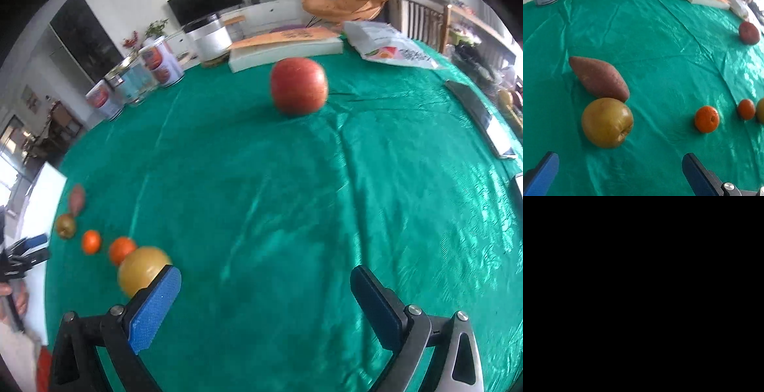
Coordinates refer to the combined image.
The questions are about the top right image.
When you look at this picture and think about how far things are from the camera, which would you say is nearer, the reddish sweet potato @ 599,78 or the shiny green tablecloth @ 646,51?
the reddish sweet potato
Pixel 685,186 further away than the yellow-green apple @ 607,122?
yes
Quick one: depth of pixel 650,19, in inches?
10.7 in
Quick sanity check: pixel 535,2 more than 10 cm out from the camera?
yes
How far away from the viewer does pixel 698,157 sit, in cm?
16.6 cm
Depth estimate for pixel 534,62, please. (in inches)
7.0 in
